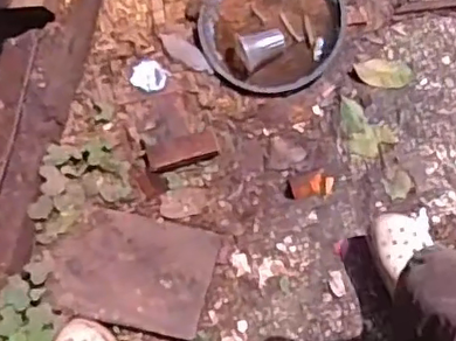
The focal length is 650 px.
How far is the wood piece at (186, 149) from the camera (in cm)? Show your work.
Edge pixels: (146, 160), (217, 140)
Real span ≈ 15.0 cm
Span in the image = √((217 − 146)² + (160 − 140)²) = 74 px
Distance from the camera = focal length × real span / span in the image = 650 × 15.0 / 74 = 131.8 cm
